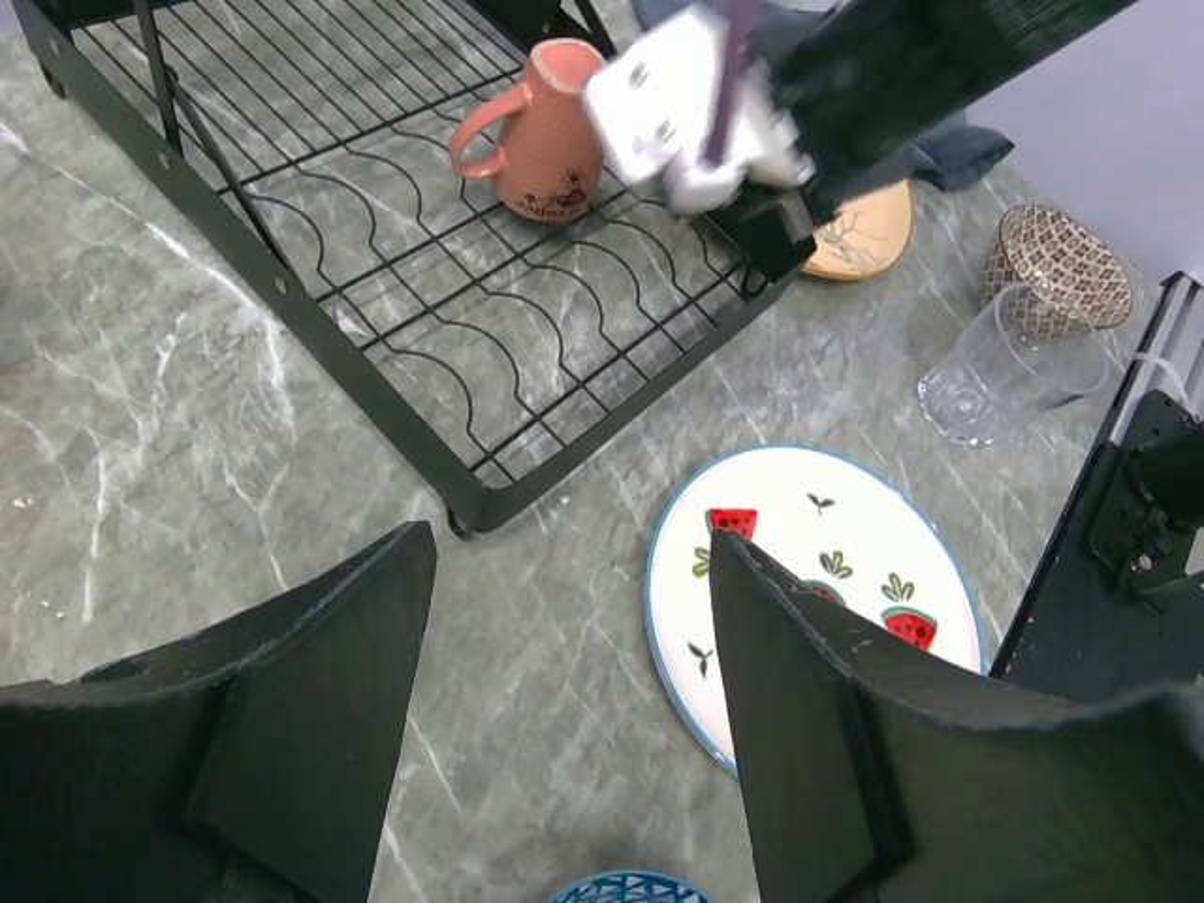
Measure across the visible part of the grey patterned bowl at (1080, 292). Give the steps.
Physical span ≈ 11.3 cm
Opposite edges: (996, 240), (1119, 324)
Apparent span = √((1119 − 996)² + (324 − 240)²) = 149 px
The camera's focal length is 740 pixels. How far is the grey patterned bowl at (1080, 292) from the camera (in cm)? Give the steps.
Depth = focal length × physical span / apparent span = 740 × 11.3 / 149 = 56.1 cm
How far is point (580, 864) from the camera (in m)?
0.332
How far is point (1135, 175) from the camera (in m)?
0.679
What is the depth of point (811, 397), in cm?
49.7
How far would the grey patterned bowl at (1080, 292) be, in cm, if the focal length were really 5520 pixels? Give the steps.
Depth = focal length × physical span / apparent span = 5520 × 11.3 / 149 = 418.6 cm
